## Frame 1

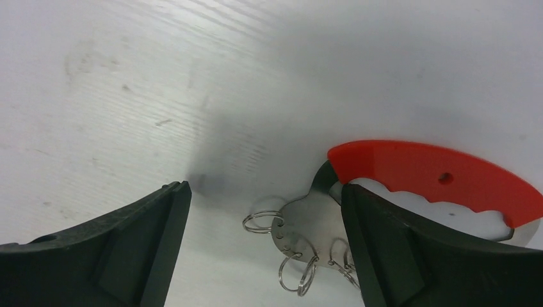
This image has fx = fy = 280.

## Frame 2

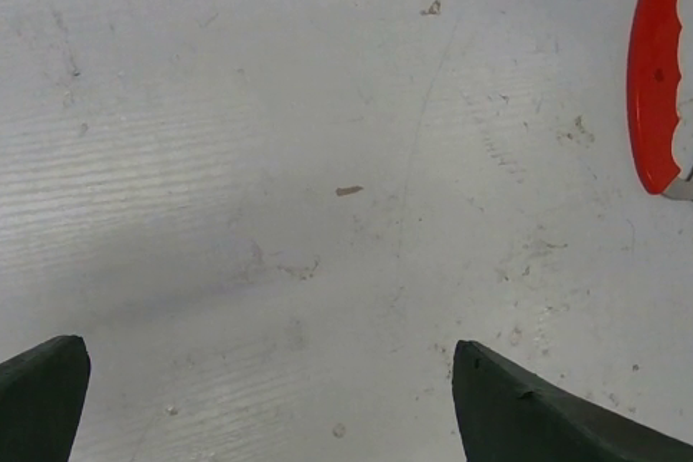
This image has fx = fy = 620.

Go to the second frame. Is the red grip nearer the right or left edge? right
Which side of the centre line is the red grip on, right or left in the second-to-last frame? right
